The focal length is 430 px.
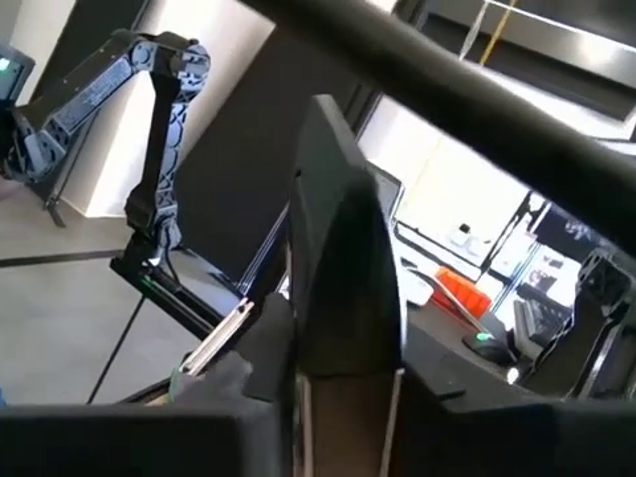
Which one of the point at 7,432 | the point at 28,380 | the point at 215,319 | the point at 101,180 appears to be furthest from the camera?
the point at 101,180

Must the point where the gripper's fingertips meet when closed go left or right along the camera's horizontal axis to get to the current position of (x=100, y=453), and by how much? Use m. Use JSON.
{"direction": "left", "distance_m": 0.021}

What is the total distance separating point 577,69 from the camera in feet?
8.98

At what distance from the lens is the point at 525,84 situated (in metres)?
2.84

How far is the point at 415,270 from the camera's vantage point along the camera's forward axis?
110.3 centimetres

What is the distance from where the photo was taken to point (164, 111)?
56.7 cm

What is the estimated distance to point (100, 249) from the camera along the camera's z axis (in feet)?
7.92

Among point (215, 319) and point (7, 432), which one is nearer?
point (7, 432)

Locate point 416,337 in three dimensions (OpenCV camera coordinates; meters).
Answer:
(0.018, 0.018, 0.081)

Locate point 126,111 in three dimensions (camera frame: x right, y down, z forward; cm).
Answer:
(-113.8, -75.2, 247.3)

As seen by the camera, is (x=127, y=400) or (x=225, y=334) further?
(x=225, y=334)

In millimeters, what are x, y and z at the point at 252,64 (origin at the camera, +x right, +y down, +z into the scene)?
(-441, -1162, 2841)

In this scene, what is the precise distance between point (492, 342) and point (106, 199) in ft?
8.34

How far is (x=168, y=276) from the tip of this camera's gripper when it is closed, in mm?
708

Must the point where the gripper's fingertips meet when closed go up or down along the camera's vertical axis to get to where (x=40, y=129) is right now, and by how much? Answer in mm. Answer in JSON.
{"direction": "up", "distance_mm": 114}

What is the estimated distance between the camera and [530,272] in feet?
8.47

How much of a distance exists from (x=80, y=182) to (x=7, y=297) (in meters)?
1.13

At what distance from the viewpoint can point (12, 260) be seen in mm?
1912

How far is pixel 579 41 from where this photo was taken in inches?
106.27

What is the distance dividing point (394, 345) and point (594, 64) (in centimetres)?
325.0

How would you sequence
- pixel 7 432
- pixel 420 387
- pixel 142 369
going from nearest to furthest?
1. pixel 7 432
2. pixel 420 387
3. pixel 142 369

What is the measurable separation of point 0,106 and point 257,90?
2.62 meters

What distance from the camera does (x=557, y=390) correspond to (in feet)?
1.54

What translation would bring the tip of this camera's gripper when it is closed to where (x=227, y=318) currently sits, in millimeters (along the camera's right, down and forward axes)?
(-137, 99, 515)

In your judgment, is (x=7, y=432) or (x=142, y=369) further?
(x=142, y=369)

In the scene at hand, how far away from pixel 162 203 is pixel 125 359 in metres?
1.26

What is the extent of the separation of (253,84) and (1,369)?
7.061 feet
